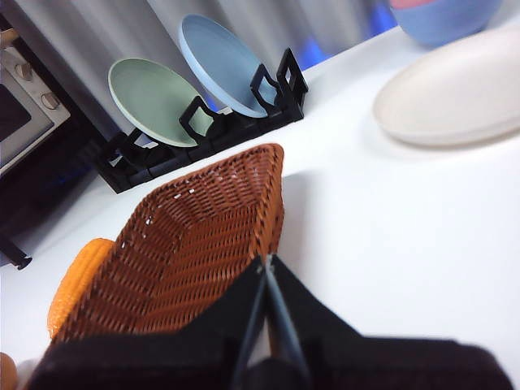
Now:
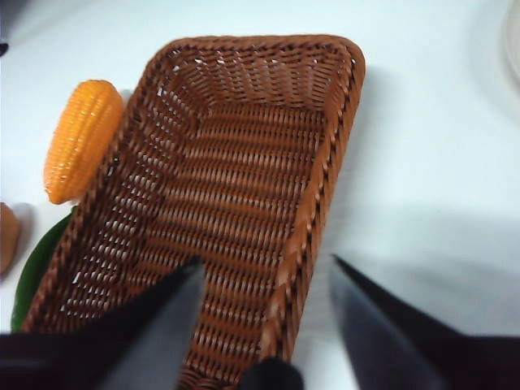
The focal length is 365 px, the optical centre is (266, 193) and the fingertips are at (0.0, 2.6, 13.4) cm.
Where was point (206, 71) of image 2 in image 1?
[182, 202]
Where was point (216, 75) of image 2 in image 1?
[190, 202]
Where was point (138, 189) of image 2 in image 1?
[128, 291]
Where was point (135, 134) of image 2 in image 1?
[126, 249]
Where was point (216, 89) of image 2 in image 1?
[192, 215]
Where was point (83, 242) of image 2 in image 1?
[75, 335]
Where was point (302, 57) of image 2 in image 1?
[245, 164]
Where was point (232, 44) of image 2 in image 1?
[197, 173]
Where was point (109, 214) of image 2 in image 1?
[100, 311]
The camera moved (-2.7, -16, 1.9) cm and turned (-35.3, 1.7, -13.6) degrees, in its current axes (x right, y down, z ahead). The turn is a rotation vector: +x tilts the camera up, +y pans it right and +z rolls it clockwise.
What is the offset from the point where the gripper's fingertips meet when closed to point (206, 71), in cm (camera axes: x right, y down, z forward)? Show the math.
Match in image 1: (182, 202)
Lens distortion: small
Corrected for the turn = (182, 202) rotated by (35.3, -1.7, 13.6) degrees = (182, -80)
Parallax in y = -80 - 71 = -151 px
Pixels from centre = -80 - 193 = -273 px
Depth = (focal length × move down - pixels from centre × move ahead) / parallax = (365 × (-16) - (-273) × 1.9) / (-151) = (-5840 - (-518.7)) / (-151) = -5321.3 / (-151) = 35.2 cm
Right of the camera = (x - centre x) × depth / focal length = (206 - 266) × 35.2 / 365 = -5.8 cm
Down from the camera = (y - centre y) × depth / focal length = (71 - 193) × 35.2 / 365 = -11.8 cm
From the fingertips = (right, down, depth) - fingertips = (-5.8, -11.8, 35.2) - (0.0, 2.6, 13.4) = (-5.8, -14.4, 21.8) cm
Between the fingers? no
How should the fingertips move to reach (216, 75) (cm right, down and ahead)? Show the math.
Match in image 1: (190, 202)
Lens distortion: small
Corrected for the turn = (190, 202) rotated by (35.3, -1.7, 13.6) degrees = (192, -77)
Parallax in y = -77 - 75 = -152 px
Pixels from centre = -77 - 193 = -270 px
Depth = (focal length × move down - pixels from centre × move ahead) / parallax = (365 × (-16) - (-270) × 1.9) / (-152) = (-5840 - (-513)) / (-152) = -5327 / (-152) = 35.0 cm
Right of the camera = (x - centre x) × depth / focal length = (216 - 266) × 35.0 / 365 = -4.8 cm
Down from the camera = (y - centre y) × depth / focal length = (75 - 193) × 35.0 / 365 = -11.3 cm
From the fingertips = (right, down, depth) - fingertips = (-4.8, -11.3, 35.0) - (0.0, 2.6, 13.4) = (-4.8, -13.9, 21.6) cm
Between the fingers? no
